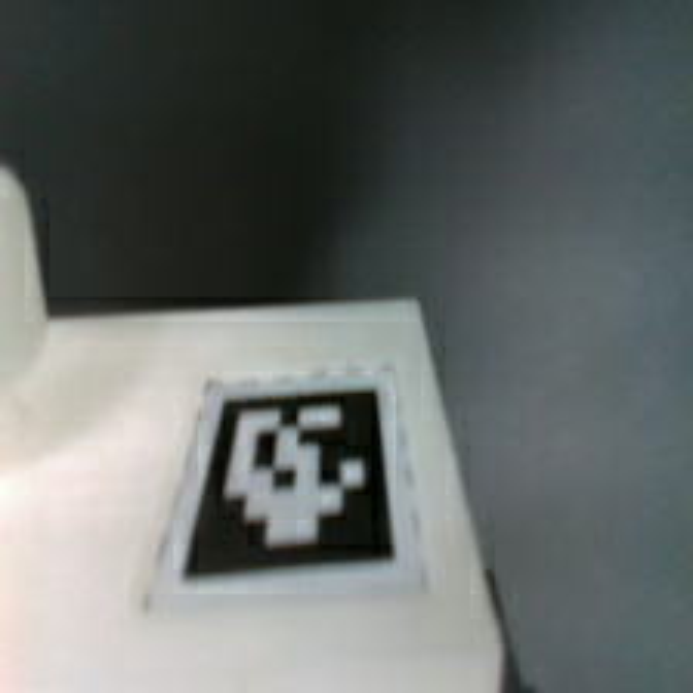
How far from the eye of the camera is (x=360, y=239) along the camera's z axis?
116 millimetres

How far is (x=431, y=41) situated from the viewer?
106 millimetres

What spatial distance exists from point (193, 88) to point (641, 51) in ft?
0.325

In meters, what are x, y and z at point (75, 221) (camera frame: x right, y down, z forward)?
(-0.064, -0.016, 0.113)

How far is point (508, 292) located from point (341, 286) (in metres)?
0.041

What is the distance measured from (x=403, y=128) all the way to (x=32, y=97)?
0.081m

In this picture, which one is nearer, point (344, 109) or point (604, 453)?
point (344, 109)

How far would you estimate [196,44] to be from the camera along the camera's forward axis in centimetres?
10.5

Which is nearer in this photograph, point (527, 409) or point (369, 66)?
point (369, 66)

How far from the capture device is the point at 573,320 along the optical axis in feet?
0.404

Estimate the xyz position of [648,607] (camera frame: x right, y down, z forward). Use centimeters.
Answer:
(8.8, 4.5, 14.5)

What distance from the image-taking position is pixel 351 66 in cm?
10.7

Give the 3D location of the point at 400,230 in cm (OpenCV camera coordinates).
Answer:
(1.2, -1.5, 11.6)

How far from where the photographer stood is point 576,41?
0.107 metres

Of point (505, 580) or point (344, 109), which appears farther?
point (505, 580)

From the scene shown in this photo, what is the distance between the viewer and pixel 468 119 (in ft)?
0.362

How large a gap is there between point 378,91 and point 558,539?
0.087 meters

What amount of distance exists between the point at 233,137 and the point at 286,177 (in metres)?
0.013

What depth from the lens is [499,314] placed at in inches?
4.81

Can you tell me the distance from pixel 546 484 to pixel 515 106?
60 millimetres

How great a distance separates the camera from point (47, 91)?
10.6 centimetres
